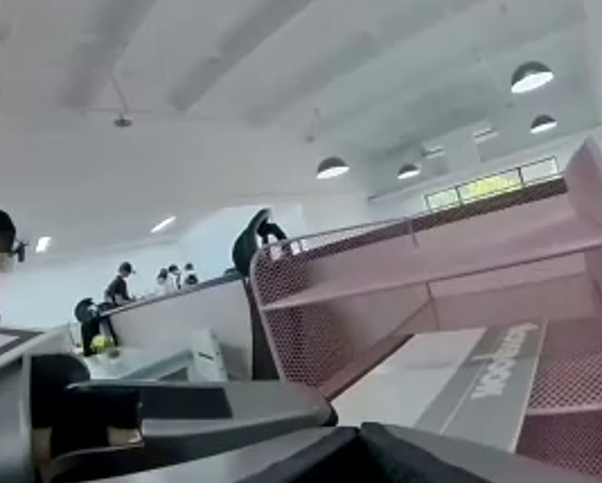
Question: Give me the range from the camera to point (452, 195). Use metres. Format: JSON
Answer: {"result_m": 5.630}

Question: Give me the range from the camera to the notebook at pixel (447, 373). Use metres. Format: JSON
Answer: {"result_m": 0.206}

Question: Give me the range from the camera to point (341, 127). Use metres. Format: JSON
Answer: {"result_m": 5.906}

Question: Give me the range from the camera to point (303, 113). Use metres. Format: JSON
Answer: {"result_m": 5.494}

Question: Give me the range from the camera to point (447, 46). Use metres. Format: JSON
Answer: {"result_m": 4.009}

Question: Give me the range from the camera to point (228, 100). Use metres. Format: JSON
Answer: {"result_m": 4.850}

